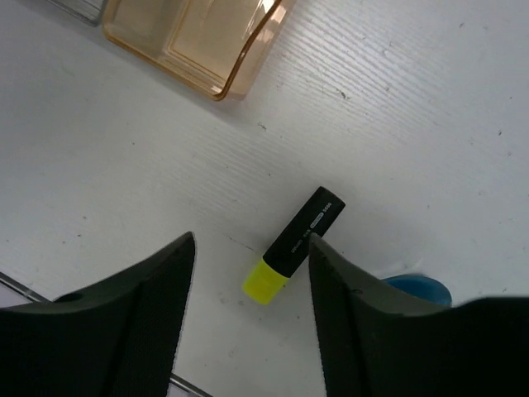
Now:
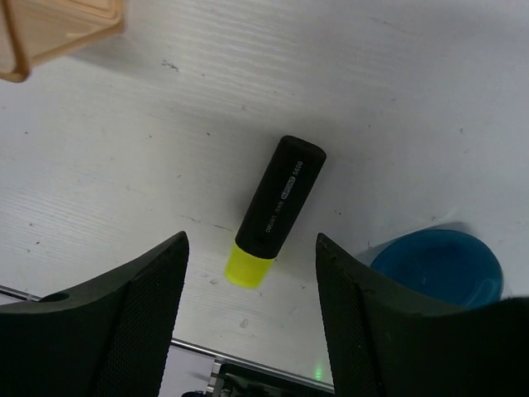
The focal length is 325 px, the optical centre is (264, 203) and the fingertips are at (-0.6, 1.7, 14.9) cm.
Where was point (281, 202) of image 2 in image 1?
[309, 230]
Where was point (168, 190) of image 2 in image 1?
[221, 210]
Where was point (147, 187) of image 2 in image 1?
[206, 204]
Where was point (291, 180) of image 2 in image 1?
[320, 215]
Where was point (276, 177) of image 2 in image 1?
[310, 211]
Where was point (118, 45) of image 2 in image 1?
[234, 107]
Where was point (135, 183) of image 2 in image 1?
[197, 199]
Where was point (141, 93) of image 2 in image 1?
[235, 138]
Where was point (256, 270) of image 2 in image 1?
[272, 285]
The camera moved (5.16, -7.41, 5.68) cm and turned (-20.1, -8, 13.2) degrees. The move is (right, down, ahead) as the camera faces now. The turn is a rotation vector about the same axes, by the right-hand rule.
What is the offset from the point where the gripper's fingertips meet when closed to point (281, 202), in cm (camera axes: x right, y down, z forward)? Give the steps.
Same point in image 1: (309, 230)
Lens distortion: small
Corrected for the turn = (309, 230) rotated by (20.1, 8, -13.2) degrees = (351, 96)
Disparity in y = 96 − 202 = -106 px
Pixels from centre = 96 − 203 = -107 px
Depth = (focal length × move down − pixels from centre × move ahead) ÷ disparity = (325 × (-7.41) − (-107) × 5.68) ÷ (-106) = (-2408.25 − (-607.76)) ÷ (-106) = -1800.49 ÷ (-106) = 17.0 cm
Right of the camera = (x − centre x) × depth ÷ focal length = (281 − 264) × 17.0 ÷ 325 = 0.9 cm
Down from the camera = (y − centre y) × depth ÷ focal length = (202 − 203) × 17.0 ÷ 325 = -0.1 cm
Offset = (right, down, depth) − fingertips = (0.9, -0.1, 17.0) − (-0.6, 1.7, 14.9) = (1.5, -1.8, 2.1) cm
Would closing now pinch that exact spot? no
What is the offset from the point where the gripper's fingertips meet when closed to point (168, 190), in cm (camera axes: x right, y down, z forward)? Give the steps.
Same point in image 1: (221, 210)
Lens distortion: small
Corrected for the turn = (221, 210) rotated by (20.1, 8, -13.2) degrees = (255, 98)
Disparity in y = 98 − 190 = -92 px
Pixels from centre = 98 − 203 = -105 px
Depth = (focal length × move down − pixels from centre × move ahead) ÷ disparity = (325 × (-7.41) − (-105) × 5.68) ÷ (-92) = (-2408.25 − (-596.4)) ÷ (-92) = -1811.85 ÷ (-92) = 19.7 cm
Right of the camera = (x − centre x) × depth ÷ focal length = (168 − 264) × 19.7 ÷ 325 = -5.8 cm
Down from the camera = (y − centre y) × depth ÷ focal length = (190 − 203) × 19.7 ÷ 325 = -0.8 cm
Offset = (right, down, depth) − fingertips = (-5.8, -0.8, 19.7) − (-0.6, 1.7, 14.9) = (-5.2, -2.5, 4.8) cm
Would closing now pinch that exact spot? no
